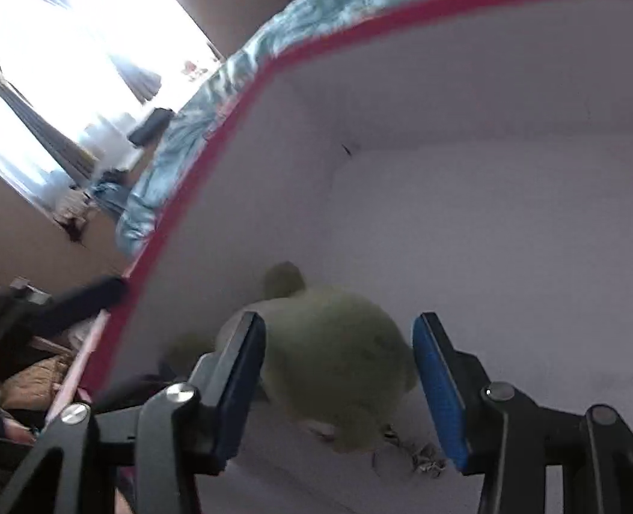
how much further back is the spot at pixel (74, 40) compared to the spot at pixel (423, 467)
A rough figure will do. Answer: Approximately 1435 millimeters
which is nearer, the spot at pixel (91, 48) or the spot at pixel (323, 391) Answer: The spot at pixel (323, 391)
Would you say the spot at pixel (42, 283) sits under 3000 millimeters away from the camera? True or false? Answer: True
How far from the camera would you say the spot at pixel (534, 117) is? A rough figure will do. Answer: Approximately 176 millimeters
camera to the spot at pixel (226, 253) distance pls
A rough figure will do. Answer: Approximately 217 millimeters
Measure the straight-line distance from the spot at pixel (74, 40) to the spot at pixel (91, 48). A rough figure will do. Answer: Approximately 135 millimeters
